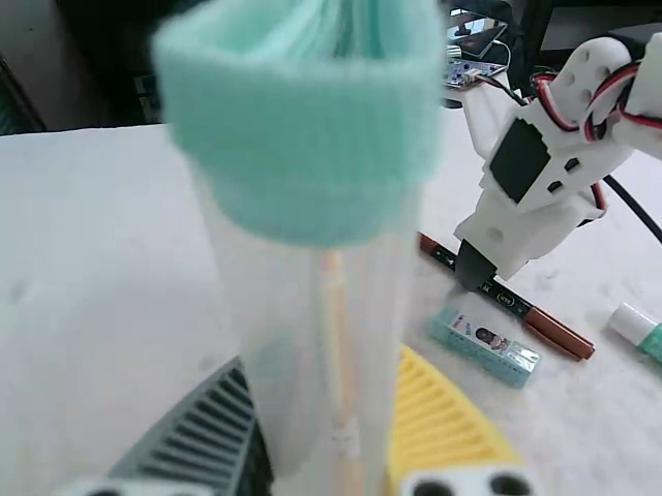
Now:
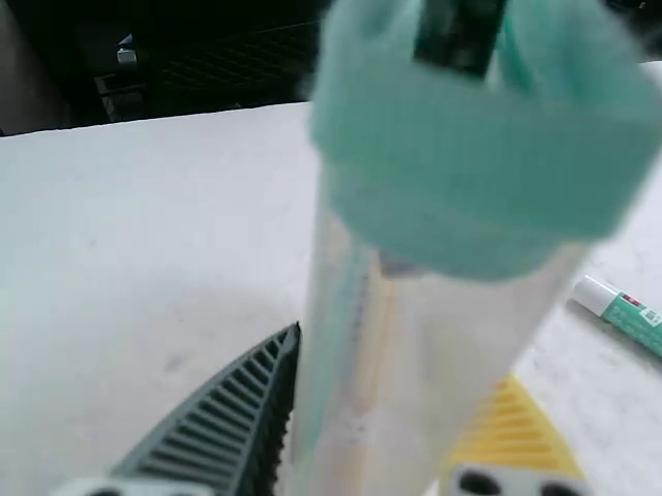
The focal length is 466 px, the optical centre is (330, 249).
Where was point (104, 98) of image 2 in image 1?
[142, 98]
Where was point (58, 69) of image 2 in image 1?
[101, 69]
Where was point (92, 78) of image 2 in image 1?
[132, 77]
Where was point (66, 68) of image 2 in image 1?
[108, 68]
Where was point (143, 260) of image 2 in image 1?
[181, 262]
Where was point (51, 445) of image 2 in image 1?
[86, 439]
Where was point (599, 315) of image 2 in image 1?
[636, 345]
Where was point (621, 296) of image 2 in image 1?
[660, 326]
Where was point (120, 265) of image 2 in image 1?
[159, 265]
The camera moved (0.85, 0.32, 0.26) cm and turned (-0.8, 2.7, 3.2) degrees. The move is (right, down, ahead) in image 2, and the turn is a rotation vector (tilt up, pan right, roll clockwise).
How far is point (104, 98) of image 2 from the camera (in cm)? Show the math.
In image 1: (142, 98)
Lens distortion: small
Corrected for the turn = (142, 98) rotated by (0.8, -2.7, -3.2) degrees = (106, 99)
Parallax in x = 106 - 104 = 2 px, too small to triangulate
Estimated depth ≈ 149.9 cm
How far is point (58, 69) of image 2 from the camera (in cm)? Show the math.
In image 1: (101, 69)
Lens distortion: small
Corrected for the turn = (101, 69) rotated by (0.8, -2.7, -3.2) degrees = (61, 71)
Parallax in x = 61 - 58 = 3 px, too small to triangulate
Estimated depth ≈ 132.3 cm
